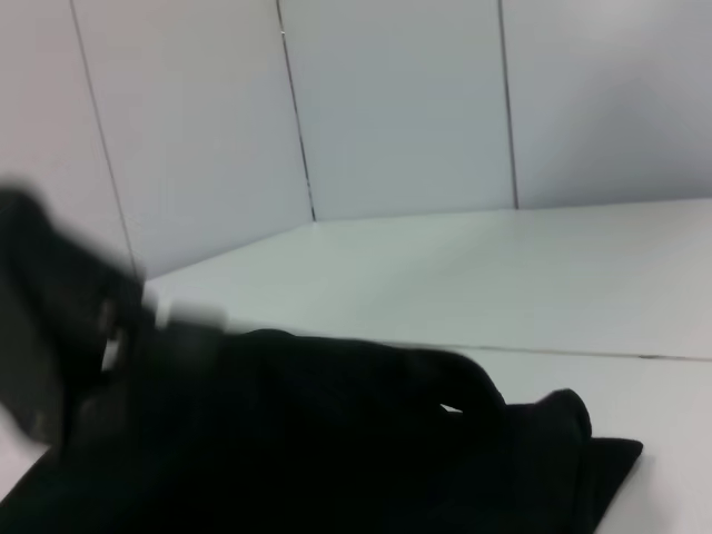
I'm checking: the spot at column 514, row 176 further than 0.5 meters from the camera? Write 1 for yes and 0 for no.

1

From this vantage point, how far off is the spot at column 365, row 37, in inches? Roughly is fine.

Around 44 inches

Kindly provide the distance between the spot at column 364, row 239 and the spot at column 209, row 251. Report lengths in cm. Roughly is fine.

Around 26 centimeters

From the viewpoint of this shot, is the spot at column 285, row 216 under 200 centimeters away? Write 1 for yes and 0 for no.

1

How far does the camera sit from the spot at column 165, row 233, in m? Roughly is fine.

Around 1.02 meters

